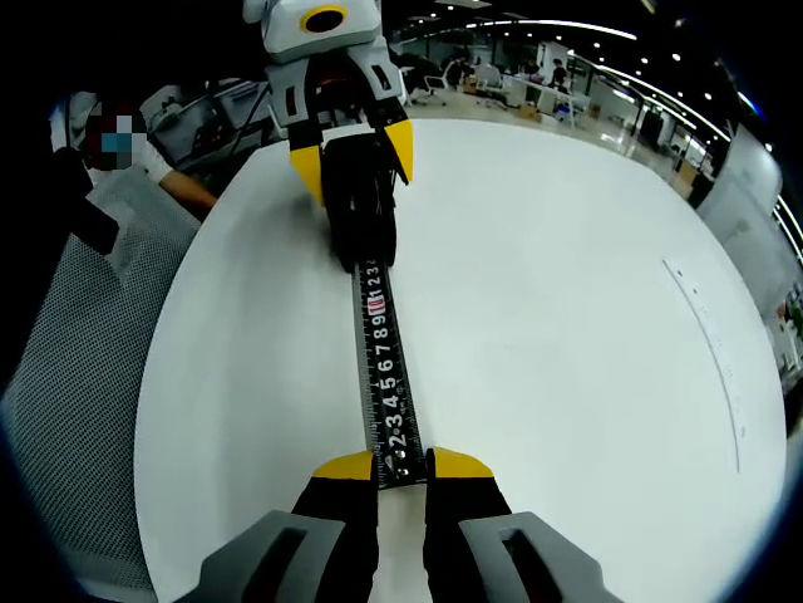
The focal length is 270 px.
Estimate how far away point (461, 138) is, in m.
0.313
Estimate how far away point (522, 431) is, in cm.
12.6
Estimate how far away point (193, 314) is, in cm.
17.0
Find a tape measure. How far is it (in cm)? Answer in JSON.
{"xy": [389, 411], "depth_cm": 12.2}
